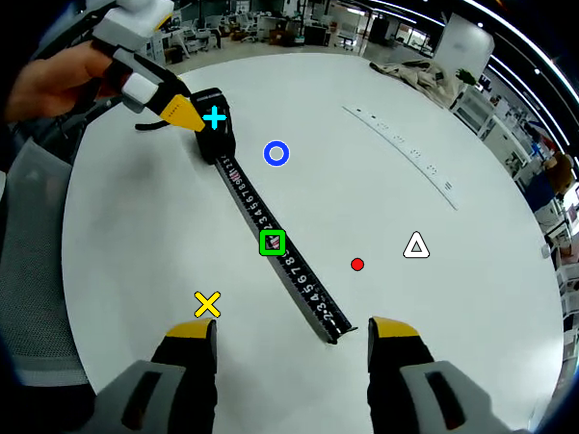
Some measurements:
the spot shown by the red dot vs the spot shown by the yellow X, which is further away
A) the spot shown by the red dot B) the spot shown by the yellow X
A) the spot shown by the red dot
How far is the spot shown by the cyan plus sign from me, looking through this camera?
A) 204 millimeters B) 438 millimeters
A) 204 millimeters
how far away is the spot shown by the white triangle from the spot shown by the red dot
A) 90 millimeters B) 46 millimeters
A) 90 millimeters
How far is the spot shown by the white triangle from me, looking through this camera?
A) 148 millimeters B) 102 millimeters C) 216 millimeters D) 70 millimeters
C) 216 millimeters
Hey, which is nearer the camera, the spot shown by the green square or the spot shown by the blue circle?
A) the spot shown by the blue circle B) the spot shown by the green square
B) the spot shown by the green square
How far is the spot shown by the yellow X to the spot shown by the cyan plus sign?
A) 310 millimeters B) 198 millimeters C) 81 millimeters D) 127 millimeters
B) 198 millimeters
